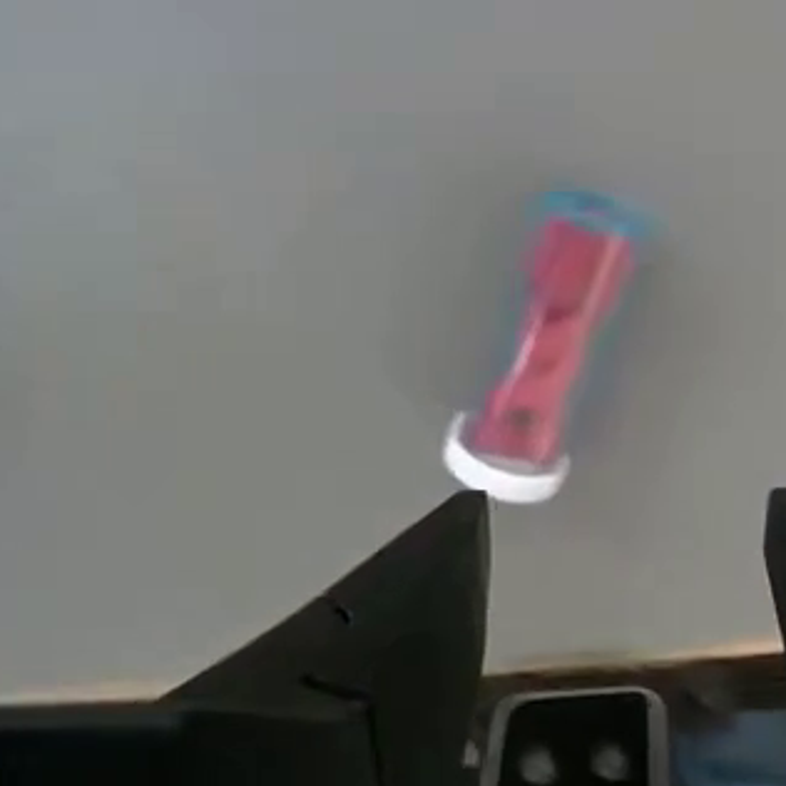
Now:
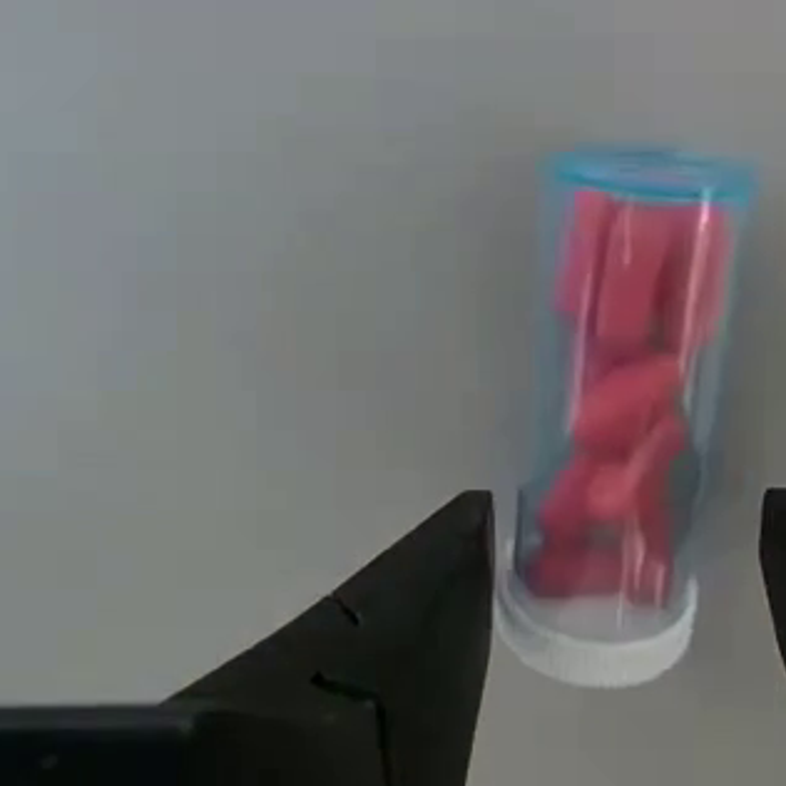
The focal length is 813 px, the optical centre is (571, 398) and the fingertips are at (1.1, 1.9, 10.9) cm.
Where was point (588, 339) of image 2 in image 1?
[541, 305]
